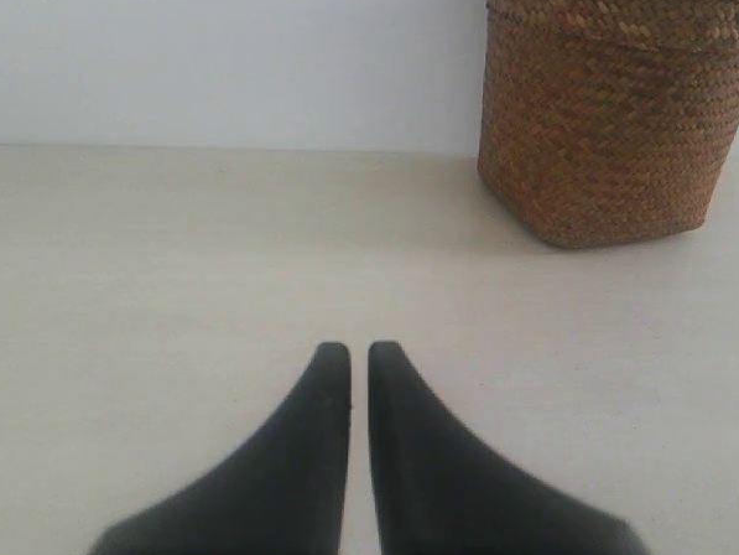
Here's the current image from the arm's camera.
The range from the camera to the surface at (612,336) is 44.1 cm.
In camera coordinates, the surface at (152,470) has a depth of 33.1 cm.
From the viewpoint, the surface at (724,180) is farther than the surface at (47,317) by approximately 24.4 cm.
